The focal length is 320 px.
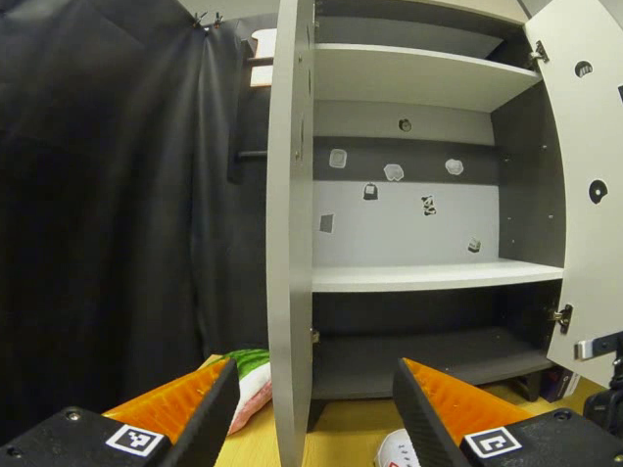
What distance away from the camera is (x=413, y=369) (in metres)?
0.132

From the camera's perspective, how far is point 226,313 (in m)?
0.921

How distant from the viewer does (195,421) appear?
0.280ft

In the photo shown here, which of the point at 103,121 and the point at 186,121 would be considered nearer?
the point at 103,121

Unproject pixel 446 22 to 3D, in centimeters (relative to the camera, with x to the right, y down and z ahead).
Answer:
(29.1, -52.3, 48.4)

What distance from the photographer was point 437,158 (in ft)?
2.253

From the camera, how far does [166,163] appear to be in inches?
31.72

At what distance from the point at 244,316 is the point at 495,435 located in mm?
924

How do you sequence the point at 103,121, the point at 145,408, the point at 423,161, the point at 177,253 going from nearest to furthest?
the point at 145,408
the point at 103,121
the point at 423,161
the point at 177,253

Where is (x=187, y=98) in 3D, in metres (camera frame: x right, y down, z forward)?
(-0.412, -0.503, 0.887)

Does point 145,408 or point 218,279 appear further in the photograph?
point 218,279

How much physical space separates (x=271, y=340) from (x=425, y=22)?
2.402 ft

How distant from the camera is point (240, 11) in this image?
95.0 cm

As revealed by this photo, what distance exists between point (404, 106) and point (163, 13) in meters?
0.803

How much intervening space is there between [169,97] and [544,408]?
128.2 centimetres

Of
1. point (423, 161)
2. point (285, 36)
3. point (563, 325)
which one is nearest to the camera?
point (285, 36)

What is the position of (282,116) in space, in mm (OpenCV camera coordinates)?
(-18, -82, 181)

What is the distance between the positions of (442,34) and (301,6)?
0.538 meters

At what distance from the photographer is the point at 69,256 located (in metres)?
0.469

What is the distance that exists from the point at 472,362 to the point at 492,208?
43.9cm

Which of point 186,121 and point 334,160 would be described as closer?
point 334,160

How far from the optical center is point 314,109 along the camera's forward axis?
68.9cm

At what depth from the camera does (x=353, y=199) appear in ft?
2.292
